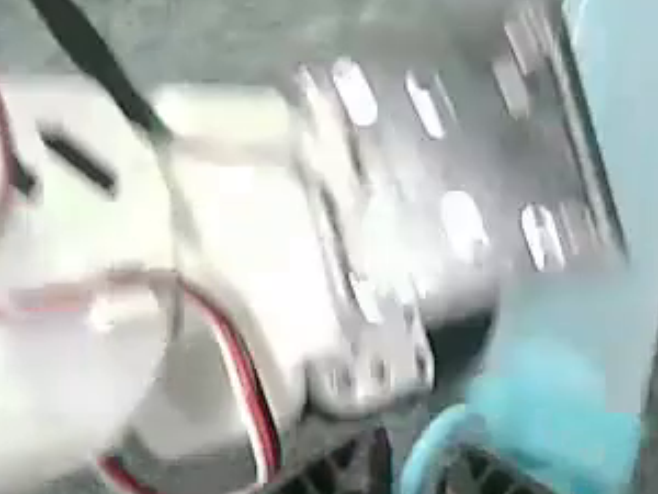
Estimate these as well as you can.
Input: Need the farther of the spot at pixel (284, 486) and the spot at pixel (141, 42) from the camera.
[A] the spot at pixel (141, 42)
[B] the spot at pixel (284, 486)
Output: A
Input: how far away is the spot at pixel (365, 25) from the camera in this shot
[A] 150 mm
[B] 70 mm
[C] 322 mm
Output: C
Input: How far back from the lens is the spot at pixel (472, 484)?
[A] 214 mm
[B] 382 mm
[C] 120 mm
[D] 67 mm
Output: C
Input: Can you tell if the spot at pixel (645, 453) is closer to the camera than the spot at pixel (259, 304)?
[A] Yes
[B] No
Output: B
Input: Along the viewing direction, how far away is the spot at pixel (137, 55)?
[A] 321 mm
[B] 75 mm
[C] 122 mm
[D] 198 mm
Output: A
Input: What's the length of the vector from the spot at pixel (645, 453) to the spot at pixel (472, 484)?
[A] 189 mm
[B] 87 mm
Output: A
